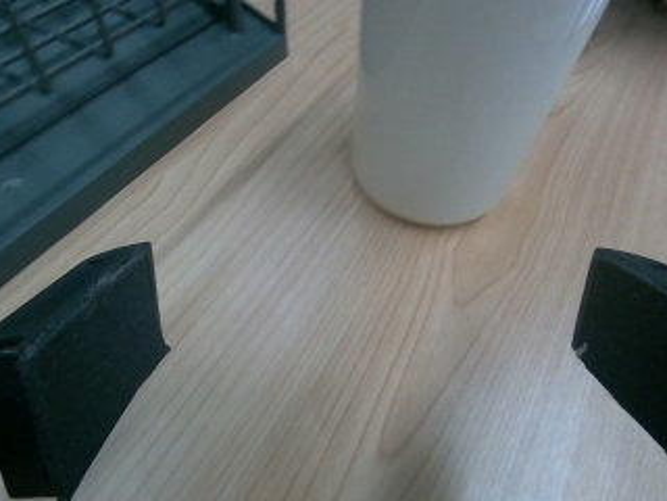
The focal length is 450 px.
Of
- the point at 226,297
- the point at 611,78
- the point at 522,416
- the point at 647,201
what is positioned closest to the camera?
the point at 522,416

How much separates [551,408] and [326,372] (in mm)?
71

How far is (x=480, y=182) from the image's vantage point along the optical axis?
0.162m

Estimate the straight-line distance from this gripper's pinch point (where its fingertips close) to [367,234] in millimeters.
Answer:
68

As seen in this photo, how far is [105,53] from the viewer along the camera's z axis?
19.3 centimetres

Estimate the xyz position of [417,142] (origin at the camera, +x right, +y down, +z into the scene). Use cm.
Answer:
(2.8, -3.6, 15.1)

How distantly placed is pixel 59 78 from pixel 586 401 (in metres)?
0.231

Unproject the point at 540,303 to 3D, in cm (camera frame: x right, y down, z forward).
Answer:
(7.4, 1.9, 16.3)

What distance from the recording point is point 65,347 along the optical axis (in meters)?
0.063

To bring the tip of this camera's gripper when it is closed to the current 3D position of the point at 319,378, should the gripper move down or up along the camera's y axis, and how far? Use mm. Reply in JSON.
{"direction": "down", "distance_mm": 34}

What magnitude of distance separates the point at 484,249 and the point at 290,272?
76 millimetres

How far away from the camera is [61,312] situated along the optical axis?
64mm

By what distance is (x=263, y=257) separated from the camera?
17.0cm

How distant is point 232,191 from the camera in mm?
190

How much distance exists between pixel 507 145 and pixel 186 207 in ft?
0.405

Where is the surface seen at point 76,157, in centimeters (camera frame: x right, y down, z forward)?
(-10.0, -3.6, 17.1)

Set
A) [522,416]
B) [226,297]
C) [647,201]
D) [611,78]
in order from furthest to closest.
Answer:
[611,78], [647,201], [226,297], [522,416]

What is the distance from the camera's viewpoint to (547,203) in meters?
0.193

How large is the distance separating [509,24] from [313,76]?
0.476 feet

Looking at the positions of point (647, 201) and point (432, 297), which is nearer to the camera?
point (432, 297)

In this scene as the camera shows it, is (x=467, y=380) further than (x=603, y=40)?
No

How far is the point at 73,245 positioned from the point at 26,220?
0.018m

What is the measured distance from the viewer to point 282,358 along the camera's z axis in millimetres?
147

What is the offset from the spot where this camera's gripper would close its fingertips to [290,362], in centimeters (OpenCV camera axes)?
(-2.2, 3.0, 3.3)

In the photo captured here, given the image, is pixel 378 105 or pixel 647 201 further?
pixel 647 201

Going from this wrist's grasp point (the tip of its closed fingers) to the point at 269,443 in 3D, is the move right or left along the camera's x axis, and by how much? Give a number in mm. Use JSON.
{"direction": "left", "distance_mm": 27}

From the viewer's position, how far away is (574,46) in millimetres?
128
